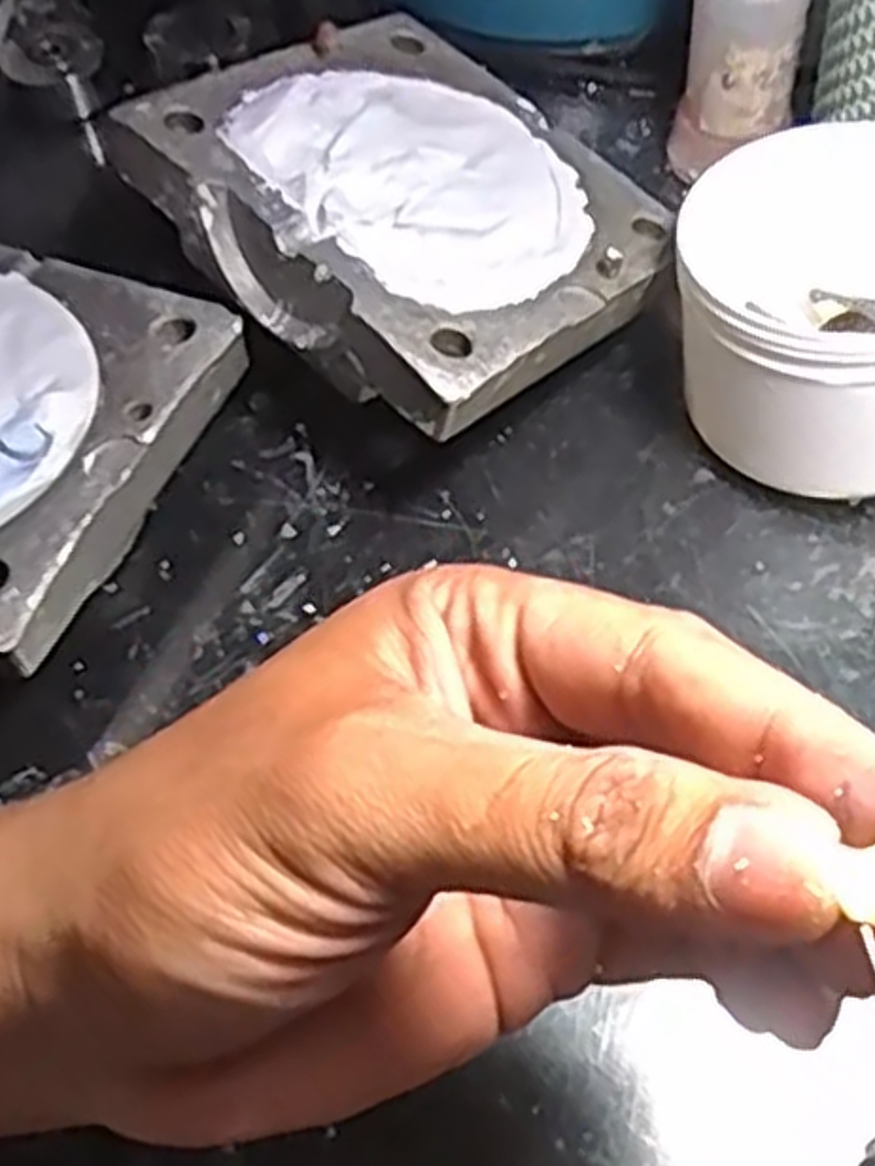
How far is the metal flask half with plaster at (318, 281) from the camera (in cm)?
35.3
